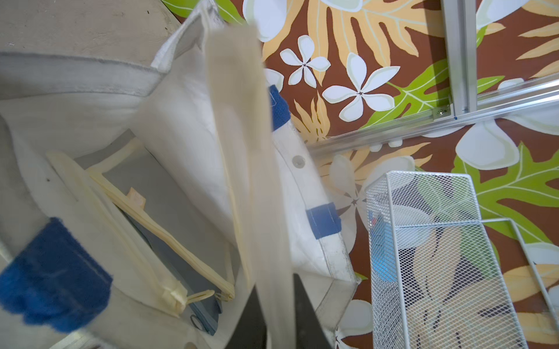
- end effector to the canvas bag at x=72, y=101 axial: 37 mm
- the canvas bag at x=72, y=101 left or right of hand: left
